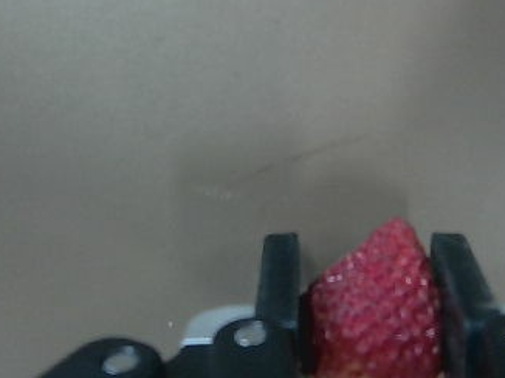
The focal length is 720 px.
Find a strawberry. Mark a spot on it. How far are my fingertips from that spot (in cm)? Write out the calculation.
Where the fingertips would meet: pixel (367, 281), depth ≈ 15.9 cm
Strawberry: pixel (375, 301), depth ≈ 13.2 cm
Forward = object depth - fingertip depth = 13.2 - 15.9 = -2.7 cm
Right of the fingertips ≈ 0.0 cm
Down from the fingertips ≈ -0.3 cm
Straight-line distance = √(forward² + right² + down²) = √((-2.7)² + 0.0² + (-0.3)²) = 2.7 cm
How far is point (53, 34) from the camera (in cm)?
14.1
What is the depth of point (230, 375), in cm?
9.6
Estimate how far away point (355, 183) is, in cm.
15.5
